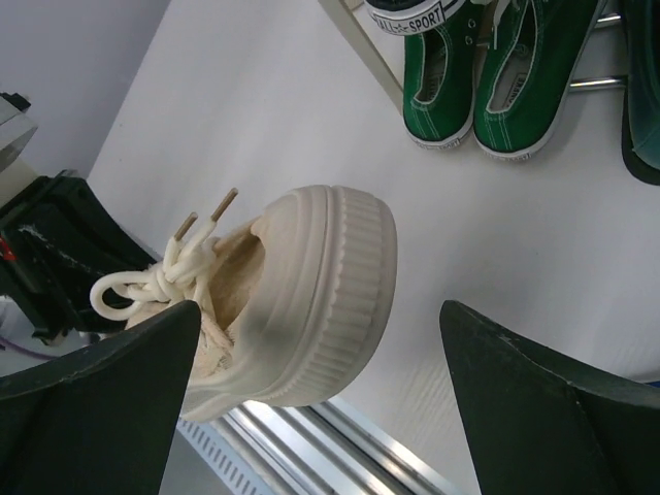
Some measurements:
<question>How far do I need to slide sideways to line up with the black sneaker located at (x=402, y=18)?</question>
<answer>Right by 4.5 centimetres</answer>
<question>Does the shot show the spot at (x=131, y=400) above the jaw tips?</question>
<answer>No</answer>
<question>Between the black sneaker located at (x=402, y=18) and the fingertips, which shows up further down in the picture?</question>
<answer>The fingertips</answer>
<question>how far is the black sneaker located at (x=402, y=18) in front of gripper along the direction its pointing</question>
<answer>Approximately 16.2 centimetres</answer>
